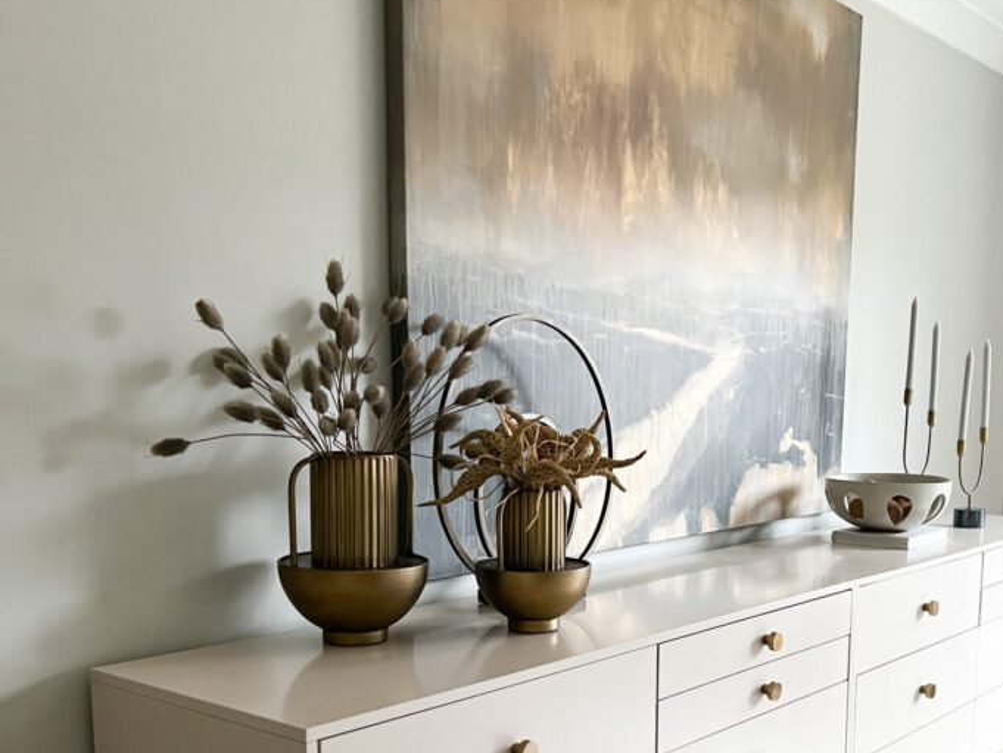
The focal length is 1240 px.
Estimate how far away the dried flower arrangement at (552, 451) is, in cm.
189.2
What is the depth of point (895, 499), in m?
2.955
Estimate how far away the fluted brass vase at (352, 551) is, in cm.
175.2
